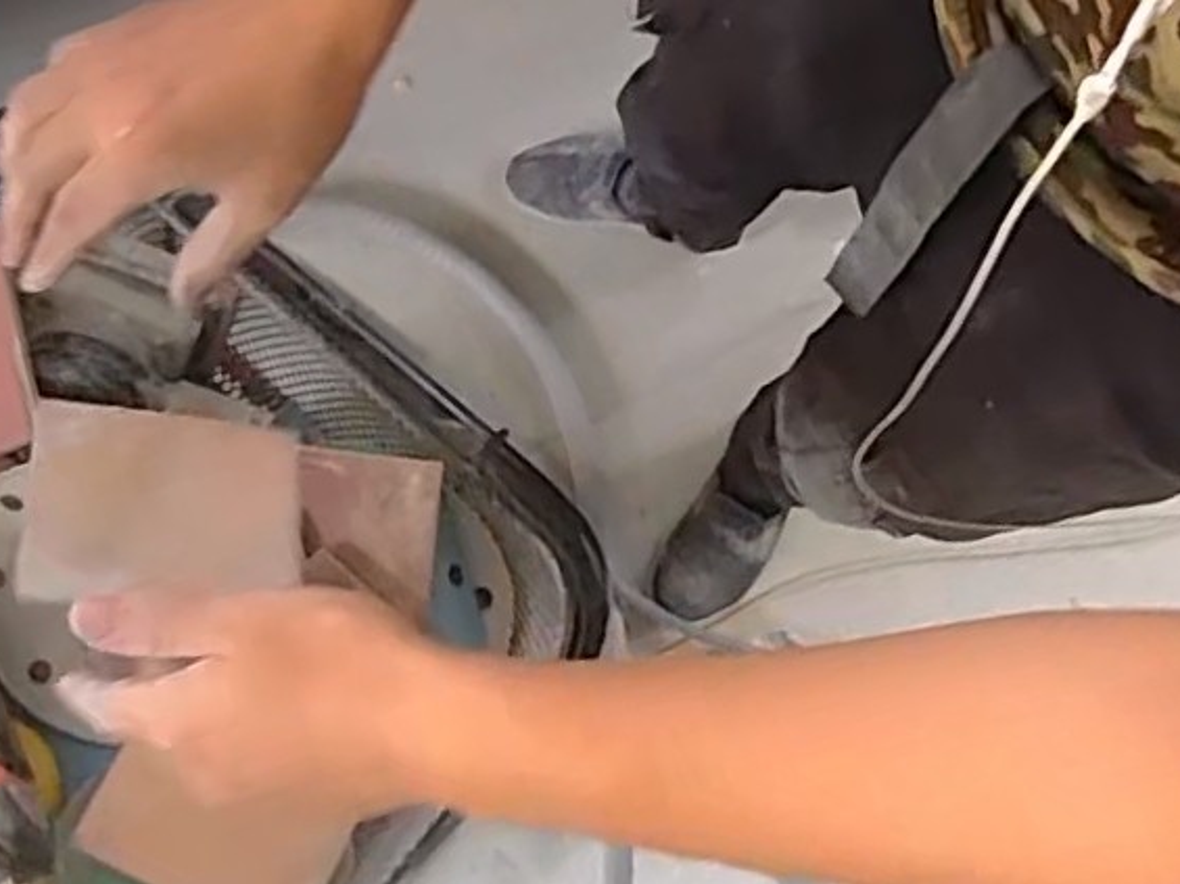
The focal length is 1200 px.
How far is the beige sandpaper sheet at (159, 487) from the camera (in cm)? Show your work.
Edge pixels: (23, 499), (299, 499)
Actual span ~ 10.7 cm
Span in the image = 299 - 23 = 276 px
Distance = focal length * actual span / span in the image = 1200 * 10.7 / 276 = 46.5 cm
